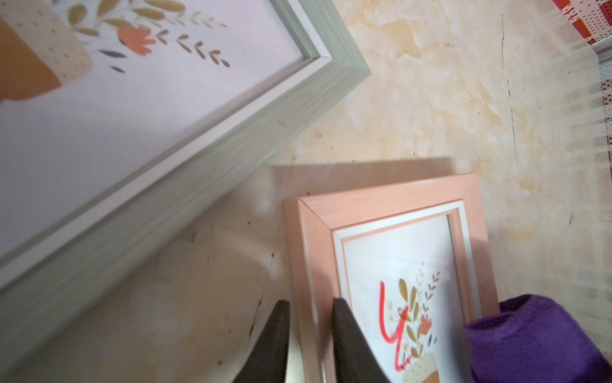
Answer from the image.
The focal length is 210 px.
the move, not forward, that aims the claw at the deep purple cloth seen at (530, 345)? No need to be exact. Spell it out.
right by twelve centimetres, down by three centimetres

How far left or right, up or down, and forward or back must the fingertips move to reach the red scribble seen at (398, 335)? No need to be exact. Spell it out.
right by five centimetres, down by four centimetres, forward by one centimetre

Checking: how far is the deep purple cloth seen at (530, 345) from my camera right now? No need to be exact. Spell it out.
eleven centimetres

